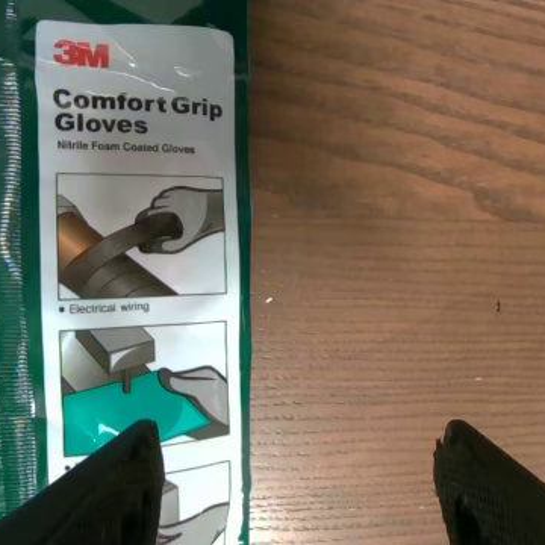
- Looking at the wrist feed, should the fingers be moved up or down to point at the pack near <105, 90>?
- Up.
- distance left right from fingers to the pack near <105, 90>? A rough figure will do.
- Left 6 centimetres.
